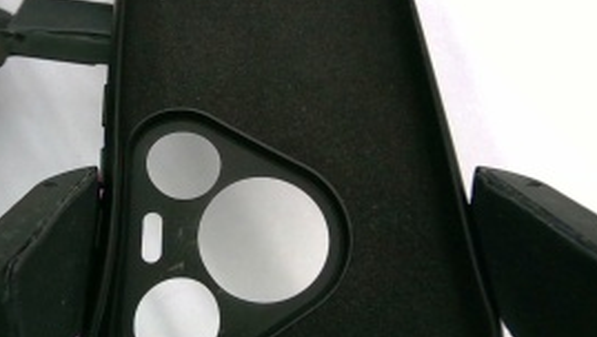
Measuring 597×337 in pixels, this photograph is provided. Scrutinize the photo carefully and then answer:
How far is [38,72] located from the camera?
21.7 centimetres

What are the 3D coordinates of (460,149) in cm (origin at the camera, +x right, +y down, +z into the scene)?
(7.6, -0.9, 24.0)

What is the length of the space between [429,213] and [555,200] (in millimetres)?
22

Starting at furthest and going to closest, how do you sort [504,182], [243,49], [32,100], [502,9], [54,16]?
[502,9] → [32,100] → [54,16] → [243,49] → [504,182]

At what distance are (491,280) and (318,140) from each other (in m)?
0.04

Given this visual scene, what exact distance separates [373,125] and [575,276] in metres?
0.04

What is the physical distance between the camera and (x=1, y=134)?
0.683 feet

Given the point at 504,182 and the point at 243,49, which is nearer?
the point at 504,182

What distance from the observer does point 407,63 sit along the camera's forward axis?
11.1 centimetres

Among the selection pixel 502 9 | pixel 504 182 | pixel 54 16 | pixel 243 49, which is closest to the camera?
pixel 504 182

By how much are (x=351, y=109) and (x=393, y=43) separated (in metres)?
0.02

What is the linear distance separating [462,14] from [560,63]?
0.178ft

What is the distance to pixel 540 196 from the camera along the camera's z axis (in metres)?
0.08

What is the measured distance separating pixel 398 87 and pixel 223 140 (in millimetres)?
40

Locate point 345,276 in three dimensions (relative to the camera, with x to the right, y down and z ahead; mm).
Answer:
(8, 20, 90)

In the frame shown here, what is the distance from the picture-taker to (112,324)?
0.08 m

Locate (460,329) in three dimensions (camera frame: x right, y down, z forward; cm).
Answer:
(2.8, 2.9, 9.0)

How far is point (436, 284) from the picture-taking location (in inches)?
3.61

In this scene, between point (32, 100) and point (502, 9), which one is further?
point (502, 9)

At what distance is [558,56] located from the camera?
0.26 metres

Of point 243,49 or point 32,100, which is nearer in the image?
point 243,49

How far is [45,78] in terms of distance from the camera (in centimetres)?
21.7

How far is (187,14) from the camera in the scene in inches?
4.45
